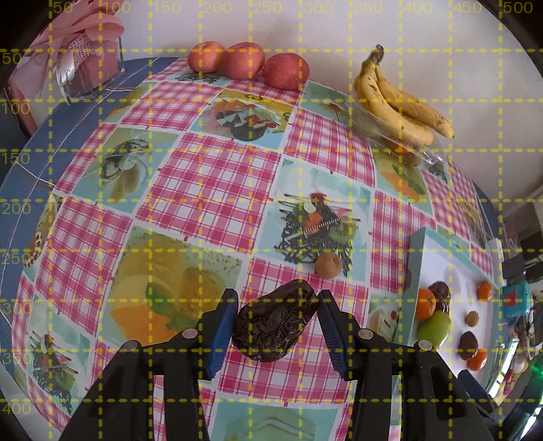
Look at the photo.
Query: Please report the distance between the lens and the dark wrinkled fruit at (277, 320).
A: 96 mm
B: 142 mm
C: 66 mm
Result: A
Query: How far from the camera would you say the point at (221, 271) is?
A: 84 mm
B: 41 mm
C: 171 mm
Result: C
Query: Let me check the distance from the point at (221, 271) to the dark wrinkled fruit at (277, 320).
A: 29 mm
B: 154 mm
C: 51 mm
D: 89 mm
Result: D
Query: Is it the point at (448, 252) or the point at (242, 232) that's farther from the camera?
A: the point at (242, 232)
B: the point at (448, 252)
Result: B
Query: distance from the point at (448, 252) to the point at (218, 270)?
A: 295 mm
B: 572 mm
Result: A
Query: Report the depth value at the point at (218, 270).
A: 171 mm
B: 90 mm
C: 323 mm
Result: A
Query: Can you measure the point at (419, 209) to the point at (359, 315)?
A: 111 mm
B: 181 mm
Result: B
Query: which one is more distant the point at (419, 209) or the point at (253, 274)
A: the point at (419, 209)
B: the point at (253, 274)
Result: A
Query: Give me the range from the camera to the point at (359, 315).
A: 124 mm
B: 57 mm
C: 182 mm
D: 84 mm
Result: C
